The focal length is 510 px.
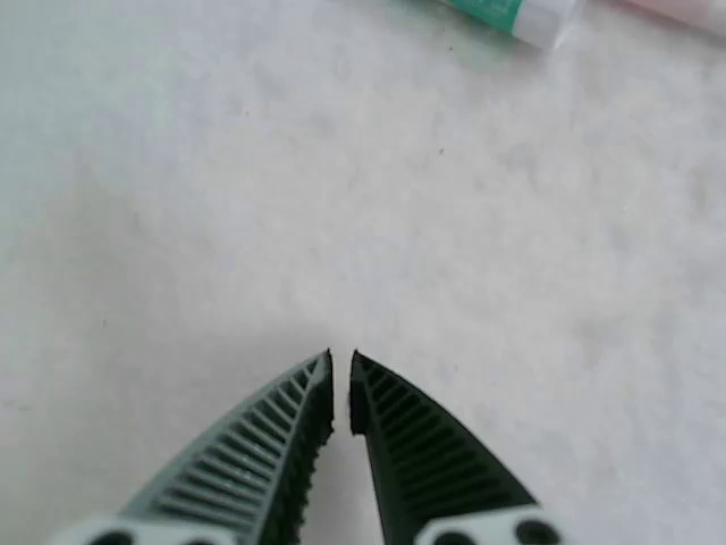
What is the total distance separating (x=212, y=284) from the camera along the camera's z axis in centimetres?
18.3

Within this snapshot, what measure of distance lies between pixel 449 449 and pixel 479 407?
2.78 inches

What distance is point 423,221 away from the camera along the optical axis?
17.5 centimetres

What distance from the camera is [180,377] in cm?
17.8

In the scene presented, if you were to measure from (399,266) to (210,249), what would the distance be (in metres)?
0.07

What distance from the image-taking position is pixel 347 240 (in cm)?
17.6

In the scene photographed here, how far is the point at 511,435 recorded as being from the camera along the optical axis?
158 millimetres

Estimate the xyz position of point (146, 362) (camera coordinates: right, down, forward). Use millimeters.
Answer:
(-76, 31, 181)

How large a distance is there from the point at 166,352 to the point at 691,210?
181mm

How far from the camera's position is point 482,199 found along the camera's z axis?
6.84 inches

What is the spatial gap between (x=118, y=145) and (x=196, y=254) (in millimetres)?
57

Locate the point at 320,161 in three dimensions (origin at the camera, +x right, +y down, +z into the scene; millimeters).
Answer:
(-15, -40, 183)

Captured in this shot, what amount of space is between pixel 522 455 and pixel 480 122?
11.0 centimetres

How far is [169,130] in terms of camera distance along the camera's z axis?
0.20m

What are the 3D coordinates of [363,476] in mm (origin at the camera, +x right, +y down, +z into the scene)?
(0, 63, 161)

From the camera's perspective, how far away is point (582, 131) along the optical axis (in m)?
0.17

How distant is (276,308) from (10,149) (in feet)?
0.43

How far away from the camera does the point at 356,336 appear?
171mm
